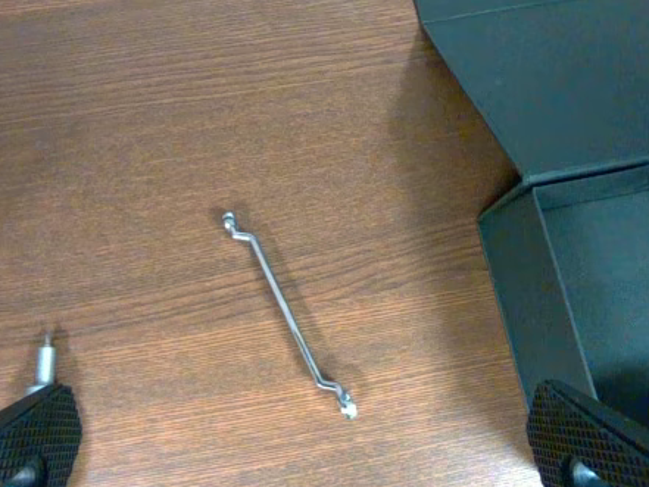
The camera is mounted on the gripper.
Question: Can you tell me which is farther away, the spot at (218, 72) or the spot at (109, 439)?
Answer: The spot at (218, 72)

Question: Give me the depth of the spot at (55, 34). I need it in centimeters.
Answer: 37.6 cm

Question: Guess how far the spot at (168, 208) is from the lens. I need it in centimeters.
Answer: 35.0 cm

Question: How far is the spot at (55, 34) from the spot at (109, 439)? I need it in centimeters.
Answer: 31.7 cm

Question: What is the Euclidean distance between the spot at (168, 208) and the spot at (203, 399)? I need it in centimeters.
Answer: 13.9 cm

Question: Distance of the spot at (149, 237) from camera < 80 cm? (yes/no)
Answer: Yes

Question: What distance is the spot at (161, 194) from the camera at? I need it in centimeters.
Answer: 35.2 cm

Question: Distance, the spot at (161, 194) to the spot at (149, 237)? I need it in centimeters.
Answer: 3.3 cm

